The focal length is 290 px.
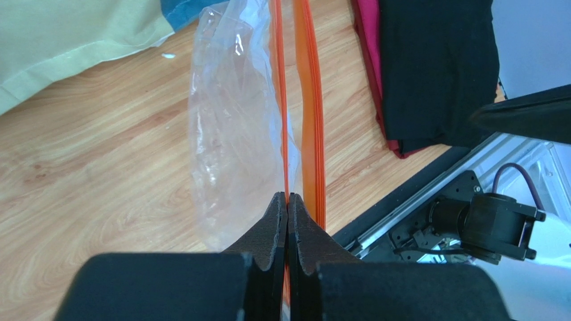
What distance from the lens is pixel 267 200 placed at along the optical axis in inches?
15.83

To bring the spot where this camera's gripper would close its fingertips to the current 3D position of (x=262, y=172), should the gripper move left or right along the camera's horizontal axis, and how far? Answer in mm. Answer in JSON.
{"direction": "left", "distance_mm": 37}

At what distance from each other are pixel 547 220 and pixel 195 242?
16.97 inches

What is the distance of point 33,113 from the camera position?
0.323 meters

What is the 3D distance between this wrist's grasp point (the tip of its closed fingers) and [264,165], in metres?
0.252

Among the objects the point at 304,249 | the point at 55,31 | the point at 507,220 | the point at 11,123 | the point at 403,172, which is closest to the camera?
the point at 304,249

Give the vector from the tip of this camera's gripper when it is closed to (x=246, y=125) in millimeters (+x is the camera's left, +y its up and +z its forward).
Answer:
(57, 70, 242)

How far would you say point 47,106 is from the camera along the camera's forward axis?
0.326 m

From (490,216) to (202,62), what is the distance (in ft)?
1.371

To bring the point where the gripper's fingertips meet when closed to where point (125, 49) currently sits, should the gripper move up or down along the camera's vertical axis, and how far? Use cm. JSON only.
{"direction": "up", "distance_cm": 13.7}

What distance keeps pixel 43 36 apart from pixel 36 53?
2.0cm

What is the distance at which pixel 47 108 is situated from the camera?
12.85 inches

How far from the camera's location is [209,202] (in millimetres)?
381

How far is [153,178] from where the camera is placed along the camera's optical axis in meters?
0.361

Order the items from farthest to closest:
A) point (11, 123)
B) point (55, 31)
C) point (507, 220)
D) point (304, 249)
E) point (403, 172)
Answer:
point (403, 172), point (507, 220), point (11, 123), point (55, 31), point (304, 249)

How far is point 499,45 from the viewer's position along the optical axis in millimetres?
523

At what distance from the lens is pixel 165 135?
36.5 cm

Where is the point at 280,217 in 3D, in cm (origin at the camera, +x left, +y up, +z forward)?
(0.3, -2.0, 10.8)

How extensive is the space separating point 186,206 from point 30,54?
218 millimetres

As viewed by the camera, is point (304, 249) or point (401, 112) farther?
point (401, 112)

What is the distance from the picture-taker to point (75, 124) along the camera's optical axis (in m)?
0.335

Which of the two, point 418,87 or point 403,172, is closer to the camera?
point 418,87

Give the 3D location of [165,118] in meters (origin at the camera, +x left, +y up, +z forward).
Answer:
(0.157, 0.056, 0.364)

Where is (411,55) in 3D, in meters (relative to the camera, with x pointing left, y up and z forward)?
(-0.181, 0.160, 0.426)

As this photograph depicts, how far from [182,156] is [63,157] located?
0.429 feet

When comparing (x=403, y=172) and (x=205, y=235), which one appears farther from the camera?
(x=403, y=172)

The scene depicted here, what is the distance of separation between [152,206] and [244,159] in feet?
0.423
